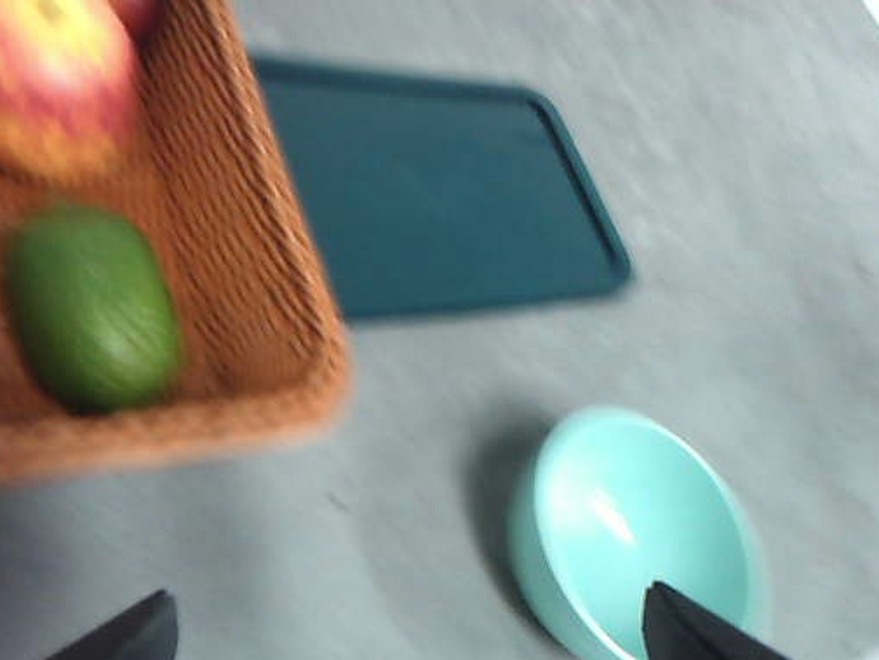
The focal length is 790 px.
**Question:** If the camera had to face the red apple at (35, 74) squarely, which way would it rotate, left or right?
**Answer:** Left.

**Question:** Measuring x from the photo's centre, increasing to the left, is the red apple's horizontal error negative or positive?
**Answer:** Positive.

